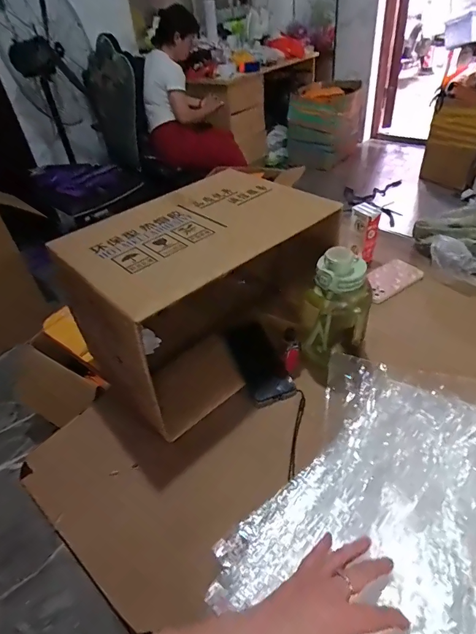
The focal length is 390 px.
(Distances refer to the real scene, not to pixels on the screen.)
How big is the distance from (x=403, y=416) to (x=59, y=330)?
765 mm

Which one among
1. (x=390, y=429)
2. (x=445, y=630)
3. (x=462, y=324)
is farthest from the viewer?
(x=462, y=324)

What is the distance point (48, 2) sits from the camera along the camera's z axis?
6.785 feet

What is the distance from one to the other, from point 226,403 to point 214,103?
2.507 m

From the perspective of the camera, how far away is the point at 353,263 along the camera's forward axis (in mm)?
601

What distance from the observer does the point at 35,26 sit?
2.013m

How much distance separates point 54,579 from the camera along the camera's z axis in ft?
3.563

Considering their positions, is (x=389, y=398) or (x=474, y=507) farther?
(x=389, y=398)

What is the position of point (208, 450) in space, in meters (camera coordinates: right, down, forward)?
(-0.051, 0.229, 0.662)

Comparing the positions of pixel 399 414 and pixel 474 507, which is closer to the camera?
pixel 474 507

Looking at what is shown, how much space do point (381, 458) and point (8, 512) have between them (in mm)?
1239

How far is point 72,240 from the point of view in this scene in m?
0.631

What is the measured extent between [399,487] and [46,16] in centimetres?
271.3

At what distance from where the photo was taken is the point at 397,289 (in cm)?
86.1

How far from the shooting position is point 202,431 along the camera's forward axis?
648 mm

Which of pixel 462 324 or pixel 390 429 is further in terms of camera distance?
pixel 462 324

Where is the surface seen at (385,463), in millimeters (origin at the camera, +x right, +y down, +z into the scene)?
(190, 189, 498)

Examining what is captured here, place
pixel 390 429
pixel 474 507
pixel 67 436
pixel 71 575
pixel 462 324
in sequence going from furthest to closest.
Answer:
pixel 71 575 > pixel 462 324 > pixel 67 436 > pixel 390 429 > pixel 474 507

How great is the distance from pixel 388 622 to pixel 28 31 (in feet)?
8.703

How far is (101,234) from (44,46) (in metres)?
1.813

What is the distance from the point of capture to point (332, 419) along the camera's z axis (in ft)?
1.815

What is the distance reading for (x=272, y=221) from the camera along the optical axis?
0.611 meters

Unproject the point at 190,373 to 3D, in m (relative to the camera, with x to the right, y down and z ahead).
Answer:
(-0.082, 0.098, 0.666)
